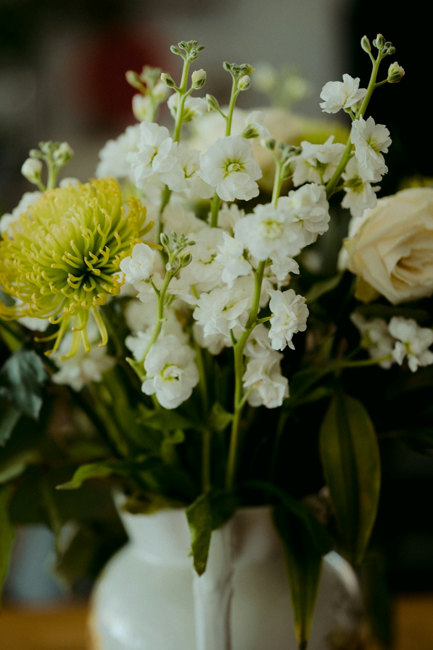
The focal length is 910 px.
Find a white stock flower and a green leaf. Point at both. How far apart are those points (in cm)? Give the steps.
White stock flower: pixel (170, 372), depth ≈ 49.1 cm
Green leaf: pixel (350, 470), depth ≈ 57.0 cm
Offset in the image plane ≈ 12.7 cm
Depth offset = 57.0 − 49.1 = 7.9 cm
Distance = √(offset in the image plane² + depth offset²) = √(12.7² + 7.9²) = 15.0 cm
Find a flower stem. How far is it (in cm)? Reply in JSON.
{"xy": [357, 115], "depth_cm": 46.7}
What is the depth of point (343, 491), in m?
0.568
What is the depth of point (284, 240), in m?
0.434
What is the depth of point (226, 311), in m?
0.469
